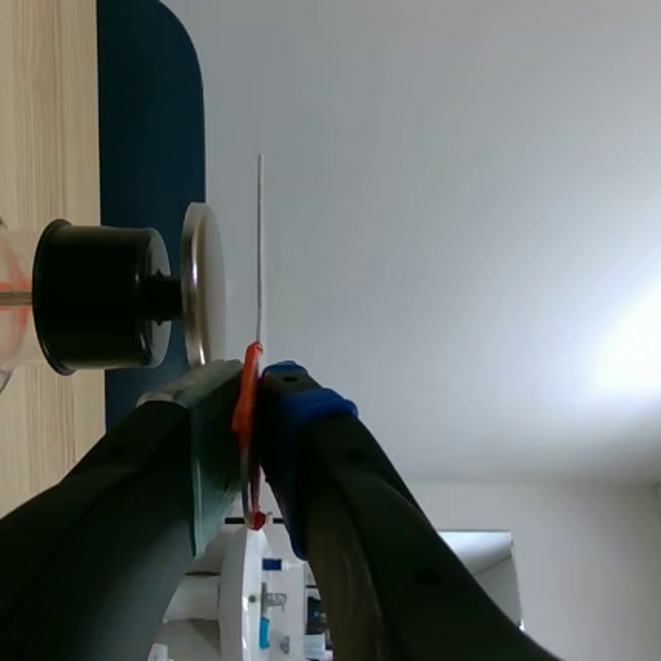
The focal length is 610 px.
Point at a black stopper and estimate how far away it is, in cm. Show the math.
Location: (105, 293)
Endpoints: (107, 227), (107, 367)
Span in pixels = 367 - 227 = 140 px
Real span ≈ 3.4 cm
Distance from the camera = focal length × real span / span in pixels = 610 × 3.4 / 140 = 14.8 cm
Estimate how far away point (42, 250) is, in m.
0.140
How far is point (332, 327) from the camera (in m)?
1.581
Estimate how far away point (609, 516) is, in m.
2.546
